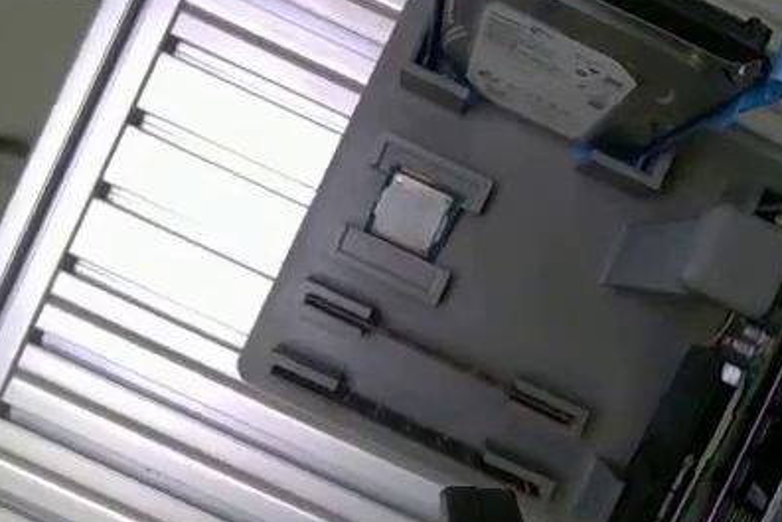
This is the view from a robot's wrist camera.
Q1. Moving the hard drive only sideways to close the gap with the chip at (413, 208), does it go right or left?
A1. left

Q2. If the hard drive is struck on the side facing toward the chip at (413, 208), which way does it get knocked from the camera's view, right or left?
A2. right

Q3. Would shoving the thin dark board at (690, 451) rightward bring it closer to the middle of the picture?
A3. no

